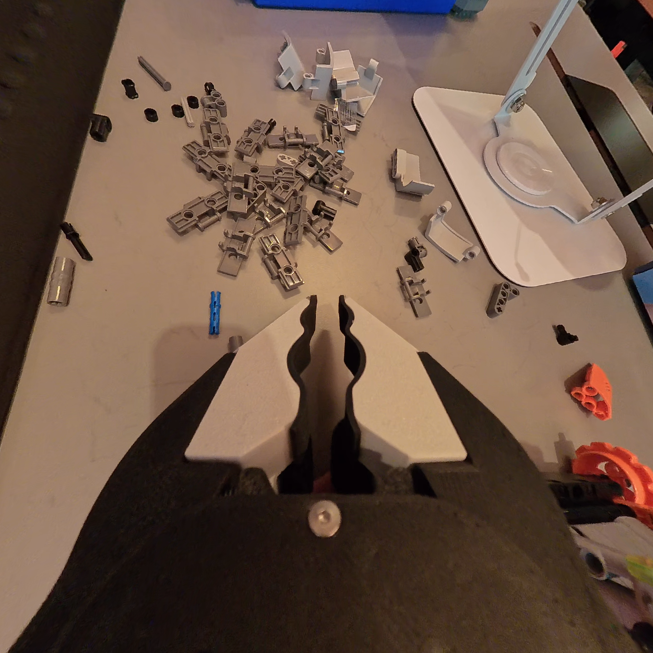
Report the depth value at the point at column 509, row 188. 249 millimeters
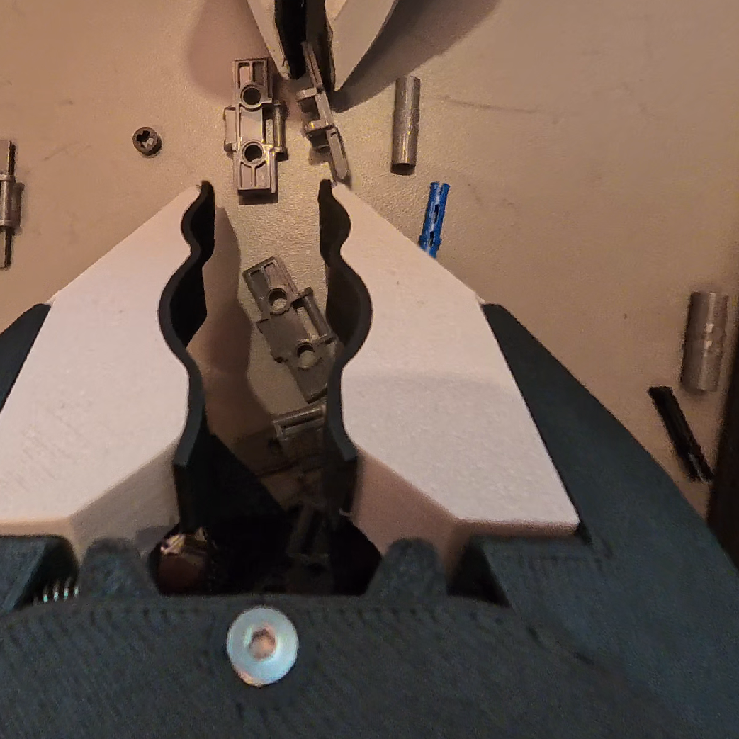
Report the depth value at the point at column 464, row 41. 150 millimeters
